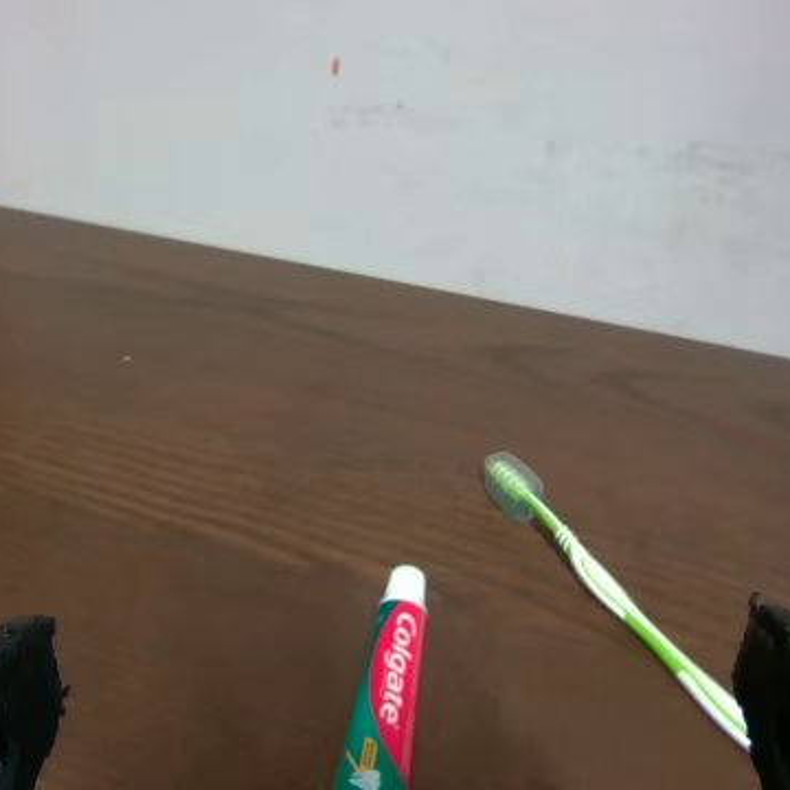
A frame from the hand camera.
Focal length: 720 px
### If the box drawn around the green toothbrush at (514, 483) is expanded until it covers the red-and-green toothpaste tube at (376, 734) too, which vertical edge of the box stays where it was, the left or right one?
Right.

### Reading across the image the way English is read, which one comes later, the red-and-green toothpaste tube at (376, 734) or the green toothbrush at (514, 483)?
The green toothbrush.

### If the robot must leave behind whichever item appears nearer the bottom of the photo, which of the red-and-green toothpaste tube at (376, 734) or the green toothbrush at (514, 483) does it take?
The green toothbrush.

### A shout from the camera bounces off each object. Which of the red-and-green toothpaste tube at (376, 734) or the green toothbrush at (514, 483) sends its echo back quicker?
The red-and-green toothpaste tube.

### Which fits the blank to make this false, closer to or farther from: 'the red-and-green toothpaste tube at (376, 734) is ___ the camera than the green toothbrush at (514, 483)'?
Farther from.

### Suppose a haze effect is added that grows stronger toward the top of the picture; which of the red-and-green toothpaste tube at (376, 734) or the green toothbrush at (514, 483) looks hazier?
The green toothbrush.

